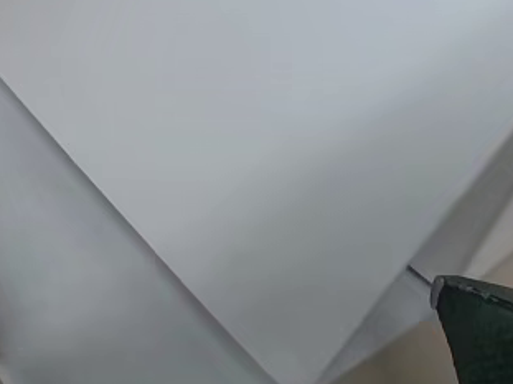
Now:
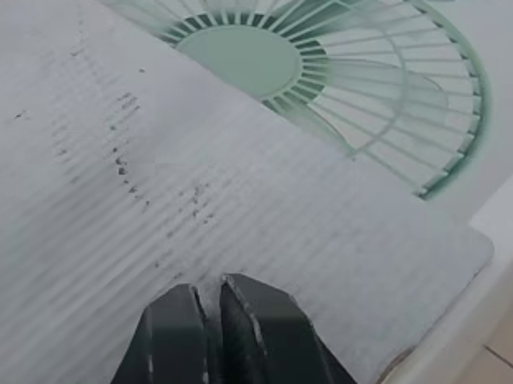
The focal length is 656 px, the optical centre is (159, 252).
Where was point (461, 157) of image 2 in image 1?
out of view
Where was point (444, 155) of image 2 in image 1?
out of view
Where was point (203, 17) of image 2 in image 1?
out of view
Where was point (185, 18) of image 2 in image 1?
out of view
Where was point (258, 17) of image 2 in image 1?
out of view
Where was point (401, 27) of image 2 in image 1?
out of view
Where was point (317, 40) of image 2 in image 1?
out of view
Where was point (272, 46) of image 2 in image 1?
out of view
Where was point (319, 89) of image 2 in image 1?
out of view
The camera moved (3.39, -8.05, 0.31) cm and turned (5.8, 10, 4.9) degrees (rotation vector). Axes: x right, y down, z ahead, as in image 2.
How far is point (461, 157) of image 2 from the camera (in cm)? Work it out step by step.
In image 1: out of view, so can't triangulate
Estimated depth ≈ 13.1 cm
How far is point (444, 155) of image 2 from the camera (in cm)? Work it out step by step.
In image 1: out of view, so can't triangulate
Estimated depth ≈ 13.2 cm
